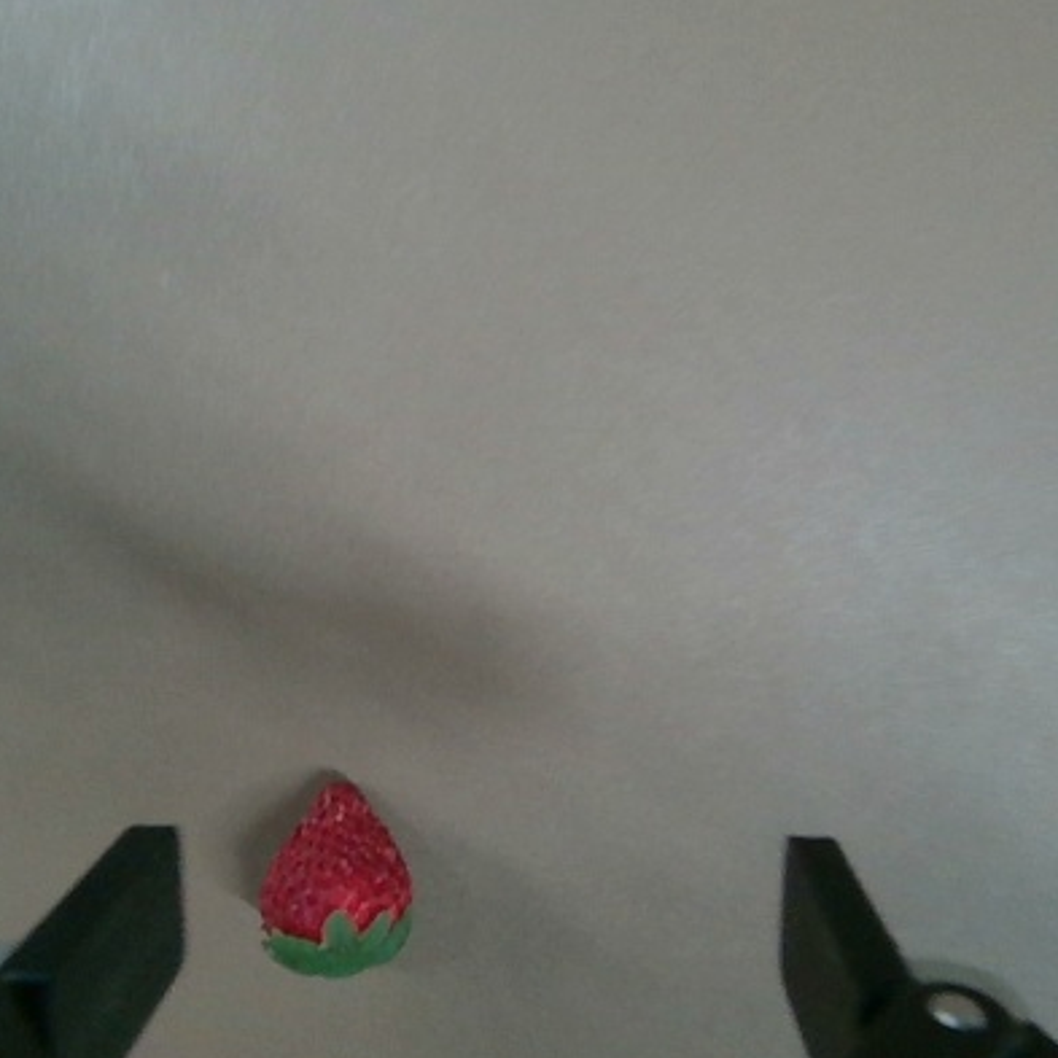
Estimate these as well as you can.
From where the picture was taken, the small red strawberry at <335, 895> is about 20.0 cm away.
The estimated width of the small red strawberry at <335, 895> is 3.1 cm.
